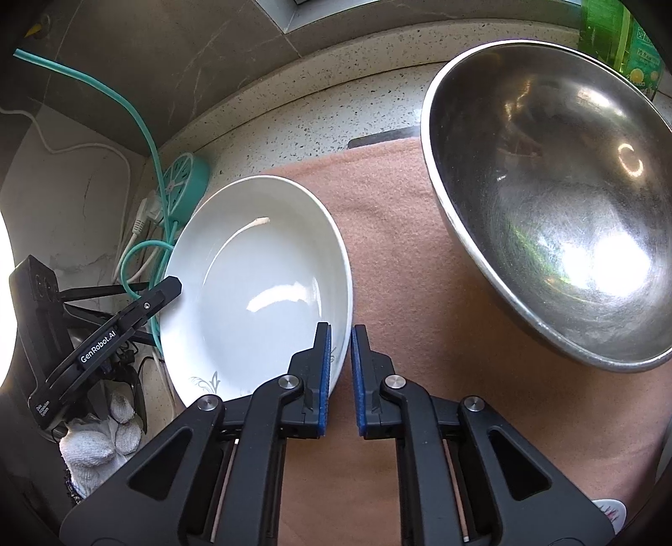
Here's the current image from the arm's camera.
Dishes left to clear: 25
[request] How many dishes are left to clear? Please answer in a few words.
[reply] 25 dishes
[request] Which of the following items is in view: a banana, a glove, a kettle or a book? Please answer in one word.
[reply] Glove
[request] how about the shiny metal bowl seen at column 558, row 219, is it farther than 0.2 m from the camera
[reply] no
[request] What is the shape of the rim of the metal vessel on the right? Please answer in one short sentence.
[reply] The rim of the metal vessel is round.
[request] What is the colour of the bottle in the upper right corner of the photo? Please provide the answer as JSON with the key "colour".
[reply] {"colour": "green"}
